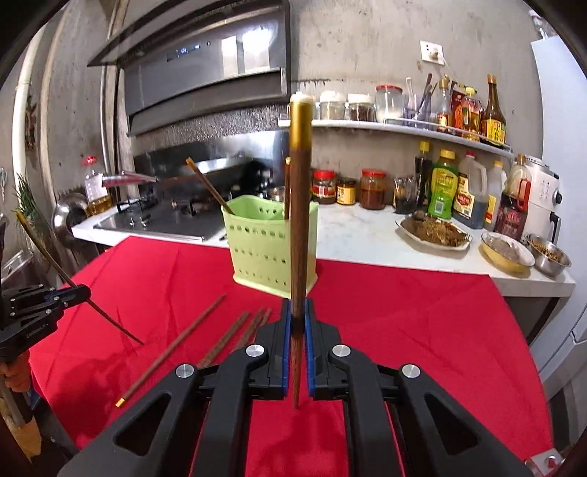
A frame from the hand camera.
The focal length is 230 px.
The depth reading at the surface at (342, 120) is 58 centimeters.
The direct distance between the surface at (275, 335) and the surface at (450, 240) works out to 54 centimeters.
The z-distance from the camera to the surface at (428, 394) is 5 centimeters.
